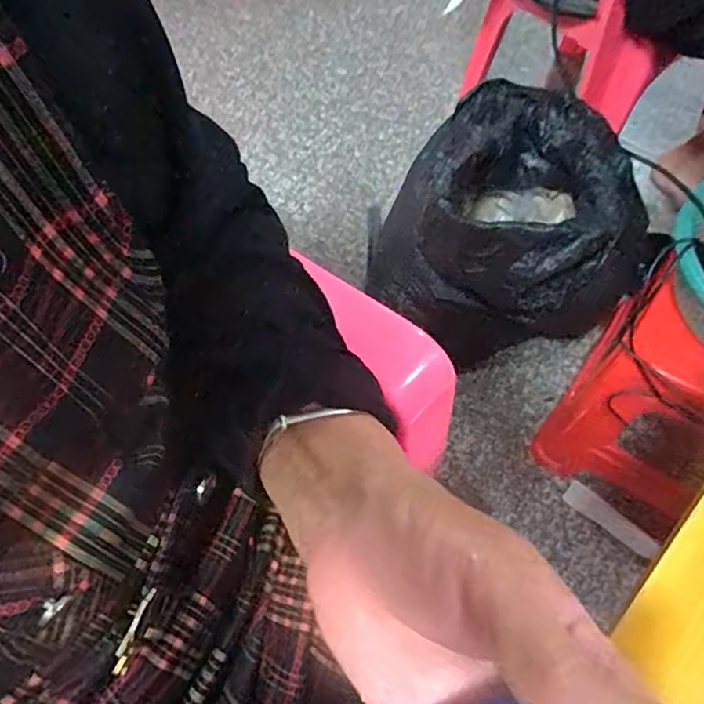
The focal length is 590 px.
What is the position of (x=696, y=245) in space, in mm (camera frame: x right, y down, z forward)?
(323, -100, 557)

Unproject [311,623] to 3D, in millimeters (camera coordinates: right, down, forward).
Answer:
(-22, 151, 330)

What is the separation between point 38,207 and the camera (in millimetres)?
201

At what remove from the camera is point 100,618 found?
0.254 metres

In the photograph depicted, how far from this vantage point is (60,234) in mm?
209

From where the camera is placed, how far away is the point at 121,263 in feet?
0.755

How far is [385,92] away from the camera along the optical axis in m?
1.287

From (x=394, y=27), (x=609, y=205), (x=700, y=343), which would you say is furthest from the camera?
(x=394, y=27)

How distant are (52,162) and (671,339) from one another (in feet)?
1.988

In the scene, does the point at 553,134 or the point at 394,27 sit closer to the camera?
the point at 553,134

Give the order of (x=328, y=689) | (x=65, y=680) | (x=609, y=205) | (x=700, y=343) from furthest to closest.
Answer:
(x=609, y=205)
(x=700, y=343)
(x=328, y=689)
(x=65, y=680)

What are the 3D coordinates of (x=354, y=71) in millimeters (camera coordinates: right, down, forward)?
(6, -634, 1344)

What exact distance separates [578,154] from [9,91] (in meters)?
0.736

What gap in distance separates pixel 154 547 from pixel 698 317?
542mm

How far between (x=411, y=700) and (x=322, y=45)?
1.477 metres

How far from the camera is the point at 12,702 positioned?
23.6 cm

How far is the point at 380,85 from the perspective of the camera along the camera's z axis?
1.306 metres

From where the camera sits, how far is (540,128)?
2.698 feet

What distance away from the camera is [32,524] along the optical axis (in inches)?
8.96

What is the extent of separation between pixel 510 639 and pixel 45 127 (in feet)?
0.675

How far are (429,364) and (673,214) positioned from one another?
886 mm

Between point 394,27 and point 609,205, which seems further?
point 394,27
